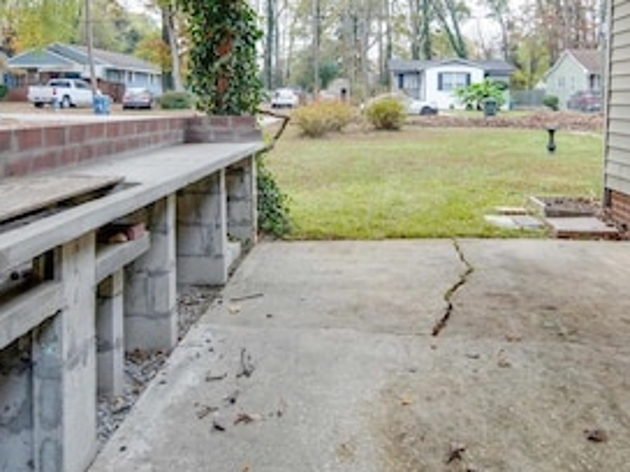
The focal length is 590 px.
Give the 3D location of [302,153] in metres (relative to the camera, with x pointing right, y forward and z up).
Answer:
(-0.23, 11.58, 1.72)

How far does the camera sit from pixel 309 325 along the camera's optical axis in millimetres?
3451

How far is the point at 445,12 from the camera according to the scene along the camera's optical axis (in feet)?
113

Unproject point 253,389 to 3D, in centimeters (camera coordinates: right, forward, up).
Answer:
(-26, 280, -63)

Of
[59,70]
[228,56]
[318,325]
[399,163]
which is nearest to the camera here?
[318,325]

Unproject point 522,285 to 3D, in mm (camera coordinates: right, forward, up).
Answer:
(1394, 4044, -287)

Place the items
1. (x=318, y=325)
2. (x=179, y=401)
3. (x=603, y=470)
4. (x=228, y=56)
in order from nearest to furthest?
(x=603, y=470) → (x=179, y=401) → (x=318, y=325) → (x=228, y=56)

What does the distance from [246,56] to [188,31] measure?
555 millimetres

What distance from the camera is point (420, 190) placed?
7.39 meters

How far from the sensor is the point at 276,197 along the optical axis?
18.4 ft

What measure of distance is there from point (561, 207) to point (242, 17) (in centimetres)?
381

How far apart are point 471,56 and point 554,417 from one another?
128ft

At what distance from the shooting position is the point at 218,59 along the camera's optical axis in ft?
16.4

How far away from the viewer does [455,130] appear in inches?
595

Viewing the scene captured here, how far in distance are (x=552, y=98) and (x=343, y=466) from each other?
2593 cm

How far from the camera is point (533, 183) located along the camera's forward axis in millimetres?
7661

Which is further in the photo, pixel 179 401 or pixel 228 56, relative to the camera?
pixel 228 56

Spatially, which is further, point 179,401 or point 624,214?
point 624,214

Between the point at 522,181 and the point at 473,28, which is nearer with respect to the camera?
the point at 522,181

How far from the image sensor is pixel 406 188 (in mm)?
7586

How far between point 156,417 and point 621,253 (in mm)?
3840

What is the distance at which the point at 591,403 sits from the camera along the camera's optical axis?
263cm

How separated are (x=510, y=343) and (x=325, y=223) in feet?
9.44
